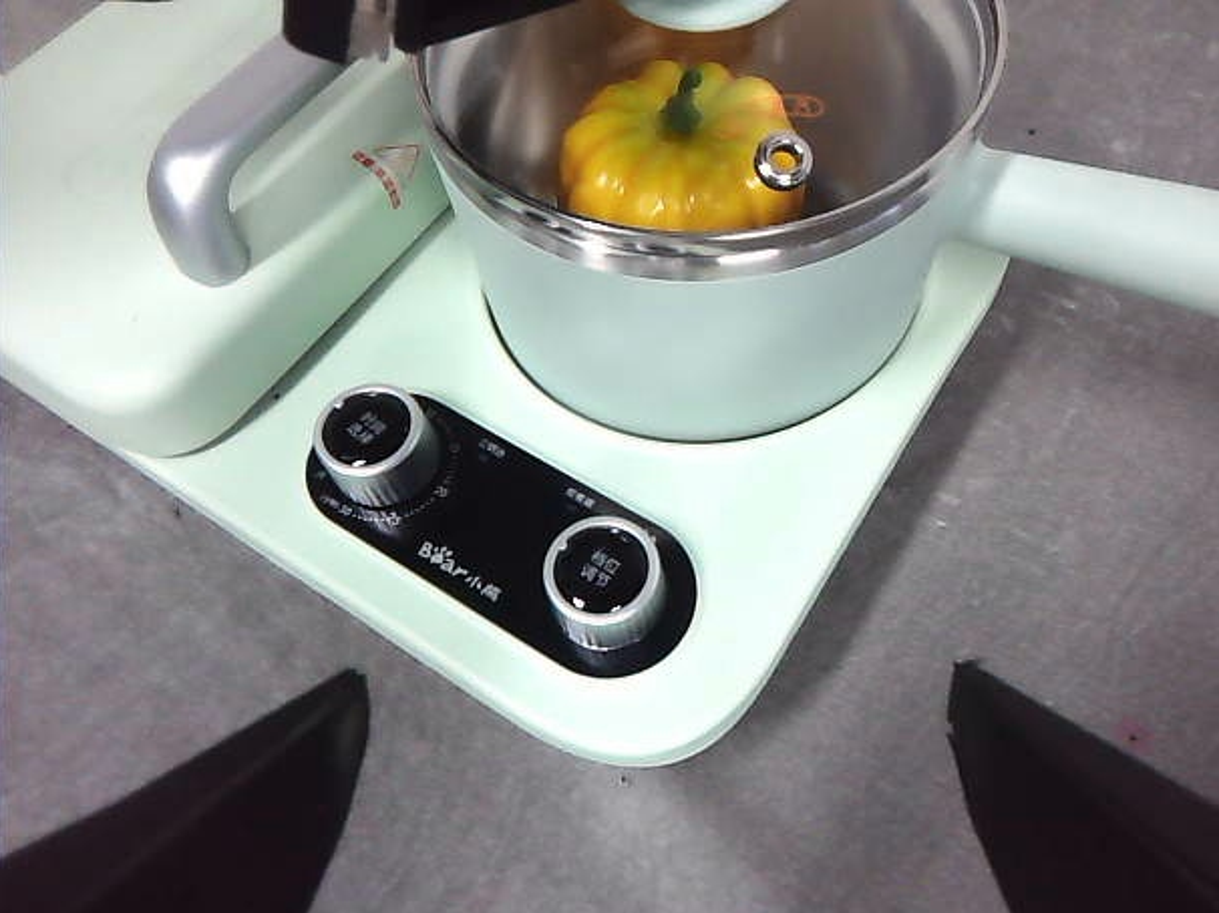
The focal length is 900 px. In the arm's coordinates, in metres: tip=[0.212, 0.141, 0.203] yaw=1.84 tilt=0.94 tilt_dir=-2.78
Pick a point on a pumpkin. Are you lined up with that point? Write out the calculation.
Pumpkin: at (672, 151)
Spot straight below the gripper: (719, 898)
Offset right in the image: about -0.004 m
Offset up in the image: about 0.188 m
Image right, in the arm's axes = (cos(yaw), sin(yaw)) = (cos(1.84), sin(1.84)) = (-0.266, 0.964)
Image up, in the arm's axes = (-sin(yaw), cos(yaw)) = (-0.964, -0.266)
Move = offset right * image right + offset up * image up = -0.004 * (-0.266, 0.964) + 0.188 * (-0.964, -0.266) = (-0.180, -0.054) m
Target = tip + move = (0.212, 0.141) + (-0.180, -0.054) = (0.032, 0.087) m
Length of the move = sqrt((-0.180)^2 + (-0.054)^2) = 0.188 m
Lined up (within 0.02 m)? 0.188 >= 0.02, so no
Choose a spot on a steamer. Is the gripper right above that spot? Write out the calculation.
Steamer: at (701, 300)
Spot straight below the gripper: (719, 898)
Offset right in the image: about 0.004 m
Offset up in the image: about 0.118 m
Image right, in the arm's axes = (cos(yaw), sin(yaw)) = (cos(1.84), sin(1.84)) = (-0.266, 0.964)
Image up, in the arm's axes = (-sin(yaw), cos(yaw)) = (-0.964, -0.266)
Move = offset right * image right + offset up * image up = 0.004 * (-0.266, 0.964) + 0.118 * (-0.964, -0.266) = (-0.115, -0.028) m
Target = tip + move = (0.212, 0.141) + (-0.115, -0.028) = (0.097, 0.113) m
Length of the move = sqrt((-0.115)^2 + (-0.028)^2) = 0.118 m
Lined up (within 0.02 m)? 0.118 >= 0.02, so no
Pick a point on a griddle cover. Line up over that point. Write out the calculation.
Griddle cover: at (99, 240)
Spot straight below the gripper: (719, 898)
Offset right in the image: about -0.192 m
Offset up in the image: about 0.181 m
Image right, in the arm's axes = (cos(yaw), sin(yaw)) = (cos(1.84), sin(1.84)) = (-0.266, 0.964)
Image up, in the arm's axes = (-sin(yaw), cos(yaw)) = (-0.964, -0.266)
Move = offset right * image right + offset up * image up = -0.192 * (-0.266, 0.964) + 0.181 * (-0.964, -0.266) = (-0.123, -0.233) m
Target = tip + move = (0.212, 0.141) + (-0.123, -0.233) = (0.089, -0.092) m
Length of the move = sqrt((-0.123)^2 + (-0.233)^2) = 0.263 m
Lined up before the move (within 0.02 m)? 0.263 >= 0.02, so no
